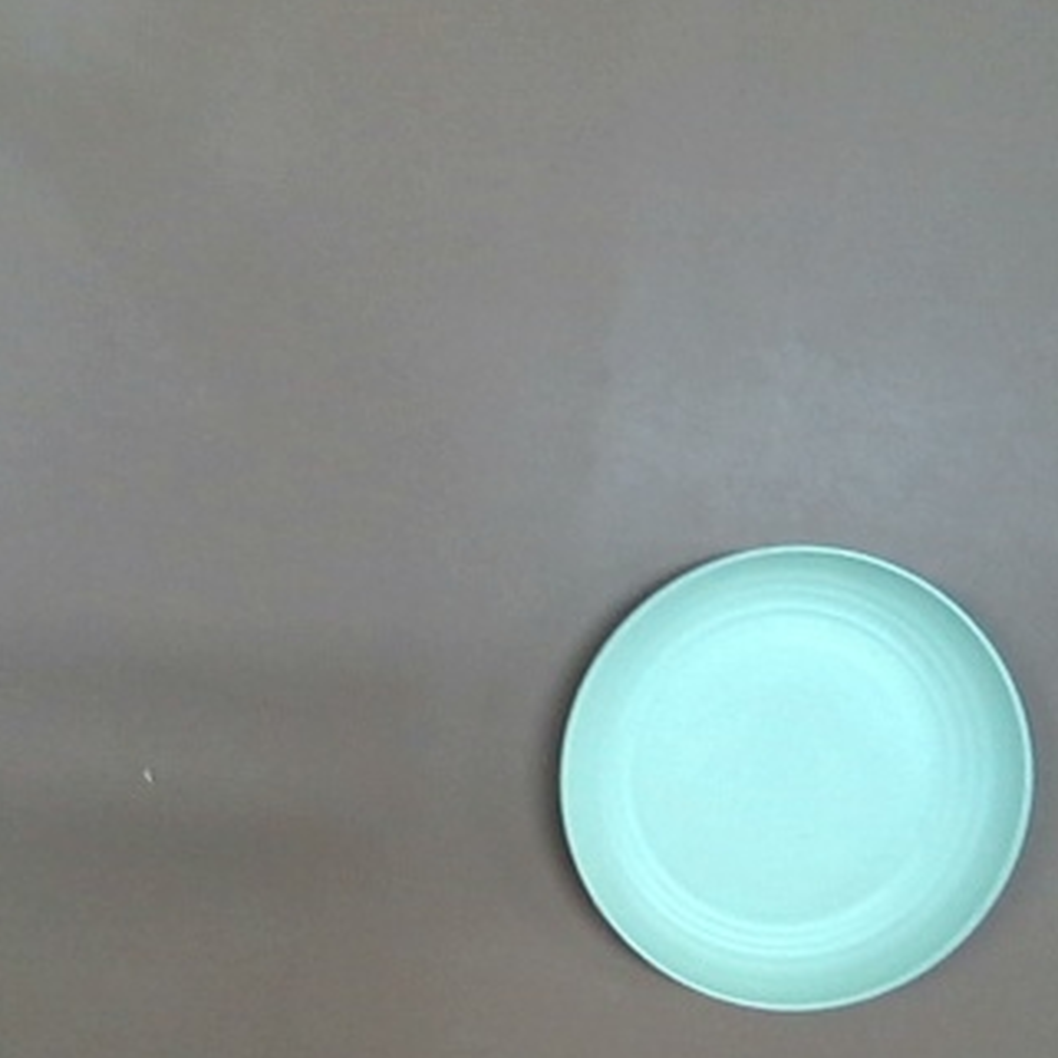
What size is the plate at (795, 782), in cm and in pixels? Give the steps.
Actual span ~ 22.5 cm
Edges: (561, 779), (1029, 779)
Span in pixels = 1029 - 561 = 468 px
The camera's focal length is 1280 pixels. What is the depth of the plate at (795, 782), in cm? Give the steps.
Distance = focal length * actual span / span in pixels = 1280 * 22.5 / 468 = 61.5 cm
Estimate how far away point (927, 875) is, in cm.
62.3
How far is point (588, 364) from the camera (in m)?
0.62
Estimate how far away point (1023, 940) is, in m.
0.64
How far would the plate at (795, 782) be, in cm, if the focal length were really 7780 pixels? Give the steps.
Distance = focal length * actual span / span in pixels = 7780 * 22.5 / 468 = 374.0 cm
